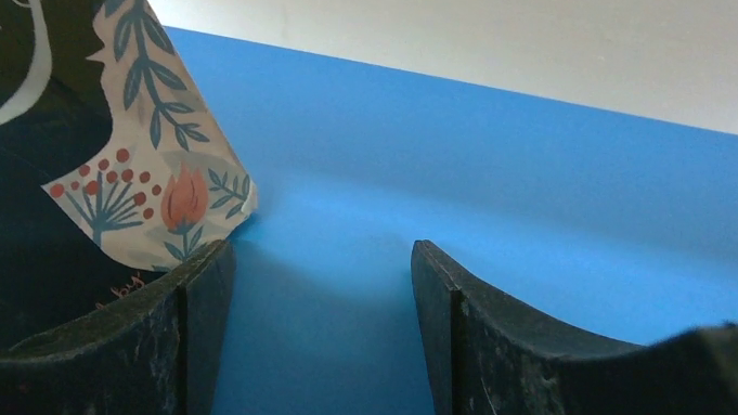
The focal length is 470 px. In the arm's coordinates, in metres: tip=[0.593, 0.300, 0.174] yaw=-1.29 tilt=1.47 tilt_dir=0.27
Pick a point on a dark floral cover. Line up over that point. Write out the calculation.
Dark floral cover: pixel (42, 144)
Where the gripper would land: (320, 262)
Offset right in the picture ≈ -0.058 m
Offset up in the picture ≈ -0.005 m (as if seen from straight overhead; perspective puts the point's pixel above the landing spot)
Picture right, in the arm's axes = (cos(yaw), sin(yaw)) = (cos(-1.29), sin(-1.29)) = (0.277, -0.961)
Picture up, in the arm's axes = (-sin(yaw), cos(yaw)) = (0.961, 0.277)
Move = offset right × picture right + offset up × picture up = -0.058 × (0.277, -0.961) + (-0.005) × (0.961, 0.277) = (-0.021, 0.054) m
Target = tip + move = (0.593, 0.300) + (-0.021, 0.054) = (0.572, 0.354) m
Distance to move = √((-0.021)² + 0.054²) = 0.058 m
Lined up before moving (within 0.02 m)? 0.058 ≥ 0.02, so no
